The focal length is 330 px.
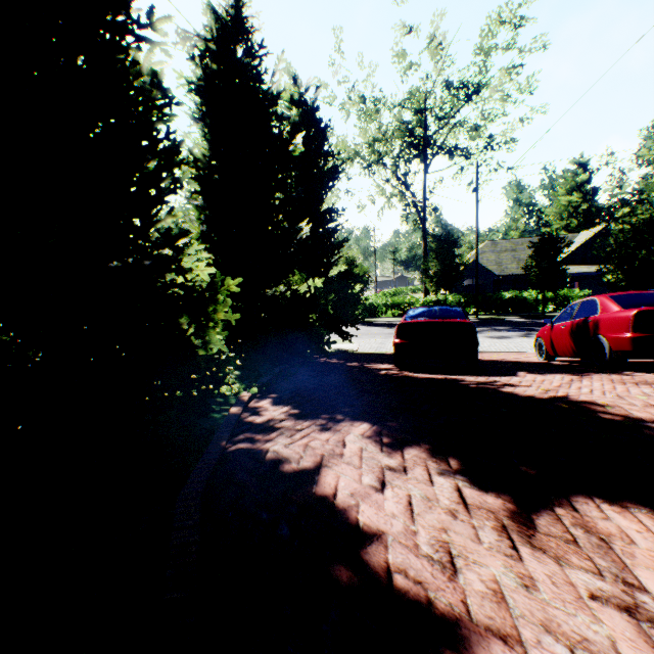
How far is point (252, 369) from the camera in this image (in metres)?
7.73

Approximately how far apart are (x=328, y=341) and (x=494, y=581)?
857cm

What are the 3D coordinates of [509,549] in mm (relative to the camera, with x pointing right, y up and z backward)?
(1122, -1367, -2012)

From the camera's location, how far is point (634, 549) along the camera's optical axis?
6.42 feet

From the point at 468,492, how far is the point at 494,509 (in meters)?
0.23

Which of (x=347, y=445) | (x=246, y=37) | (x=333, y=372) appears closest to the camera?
(x=347, y=445)

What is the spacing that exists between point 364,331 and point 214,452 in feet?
65.8

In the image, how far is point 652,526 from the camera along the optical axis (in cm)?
212

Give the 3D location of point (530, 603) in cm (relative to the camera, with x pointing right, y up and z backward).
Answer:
(104, -141, -167)

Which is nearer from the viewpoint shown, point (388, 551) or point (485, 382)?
point (388, 551)

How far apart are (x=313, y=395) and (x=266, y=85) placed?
9255 millimetres

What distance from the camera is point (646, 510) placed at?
7.42 feet

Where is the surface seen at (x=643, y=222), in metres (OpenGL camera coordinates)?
(13.88, 4.60, -14.35)

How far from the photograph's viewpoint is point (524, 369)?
716cm

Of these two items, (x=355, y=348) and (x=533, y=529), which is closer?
(x=533, y=529)

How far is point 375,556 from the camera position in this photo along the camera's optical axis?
202cm

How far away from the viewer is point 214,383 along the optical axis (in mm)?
5395

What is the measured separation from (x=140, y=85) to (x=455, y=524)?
6843mm

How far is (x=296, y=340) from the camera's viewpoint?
32.9 ft

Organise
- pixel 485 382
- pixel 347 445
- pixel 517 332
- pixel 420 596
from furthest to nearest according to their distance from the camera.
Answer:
1. pixel 517 332
2. pixel 485 382
3. pixel 347 445
4. pixel 420 596

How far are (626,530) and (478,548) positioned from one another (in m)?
0.98

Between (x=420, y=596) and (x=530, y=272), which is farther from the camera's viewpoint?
(x=530, y=272)

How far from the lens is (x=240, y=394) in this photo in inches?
239
